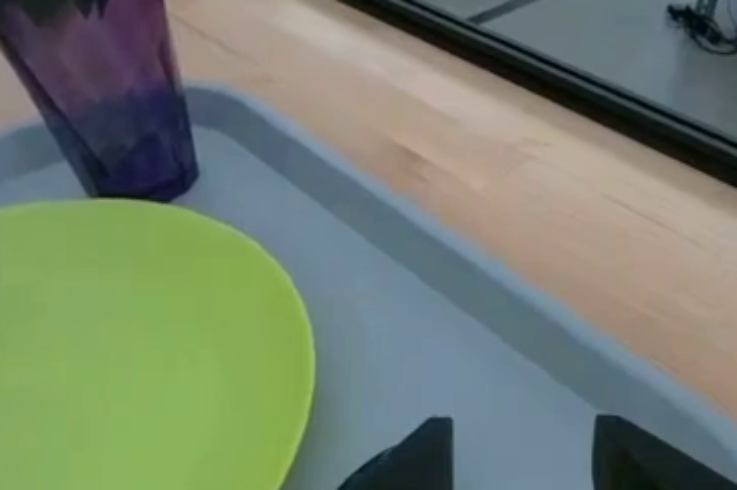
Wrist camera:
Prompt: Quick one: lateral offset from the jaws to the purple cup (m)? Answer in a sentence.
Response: For the fingers to line up with the purple cup, the hand should shift 0.174 m to the left.

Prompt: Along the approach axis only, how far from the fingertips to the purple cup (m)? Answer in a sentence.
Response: Counting only the direction the gripper points, the purple cup is ahead of the jaw tips by 0.211 m.

